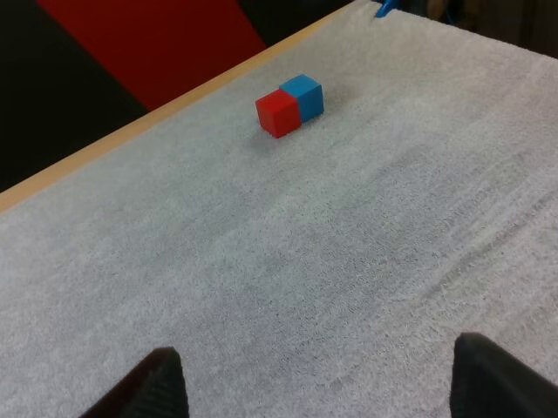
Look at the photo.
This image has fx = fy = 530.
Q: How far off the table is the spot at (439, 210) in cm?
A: 0.0 cm.
